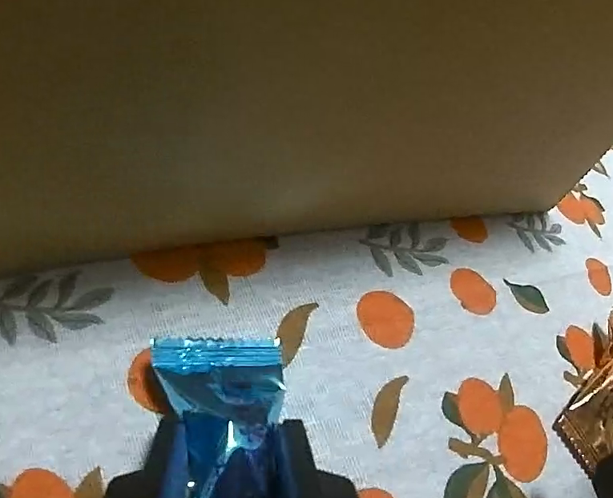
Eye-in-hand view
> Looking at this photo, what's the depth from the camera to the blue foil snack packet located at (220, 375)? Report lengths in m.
That's 0.122 m.
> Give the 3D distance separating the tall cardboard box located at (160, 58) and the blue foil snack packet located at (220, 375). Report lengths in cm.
Looks like 7.8 cm.
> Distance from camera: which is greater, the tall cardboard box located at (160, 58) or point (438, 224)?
Point (438, 224) sits farther back.
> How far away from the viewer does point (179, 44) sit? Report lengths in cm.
Roughly 8.5 cm from the viewpoint.
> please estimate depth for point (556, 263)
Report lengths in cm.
About 21.0 cm from the camera.
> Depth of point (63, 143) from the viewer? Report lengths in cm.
Roughly 9.5 cm.
